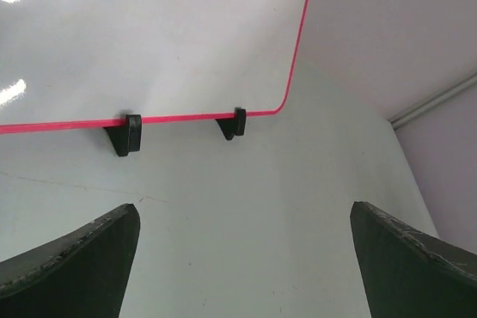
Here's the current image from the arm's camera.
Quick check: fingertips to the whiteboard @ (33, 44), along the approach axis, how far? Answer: 127 mm
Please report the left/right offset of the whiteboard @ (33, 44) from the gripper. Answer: Left: 134 mm
